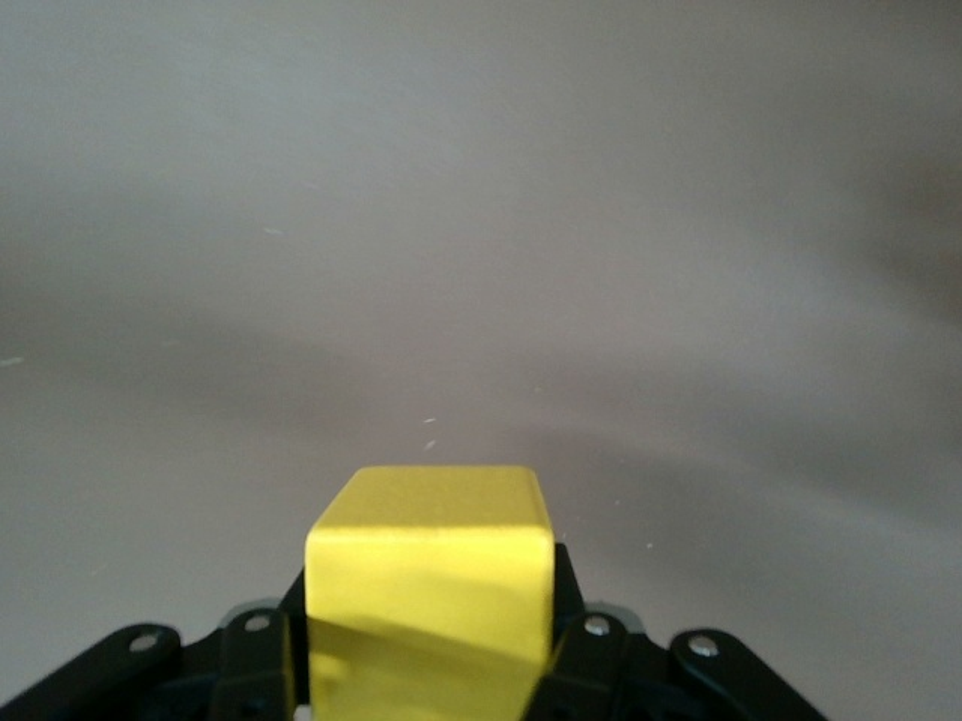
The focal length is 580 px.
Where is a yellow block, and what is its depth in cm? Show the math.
Position in the image: (429, 567)
Edge pixels: (305, 594), (550, 594)
Size in the image = 550 - 305 = 245 px
True size ≈ 4.9 cm
Depth = focal length * true size / size in the image = 580 * 4.9 / 245 = 11.6 cm
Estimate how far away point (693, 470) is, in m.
0.336
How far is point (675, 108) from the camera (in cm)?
29.4
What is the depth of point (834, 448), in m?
0.327
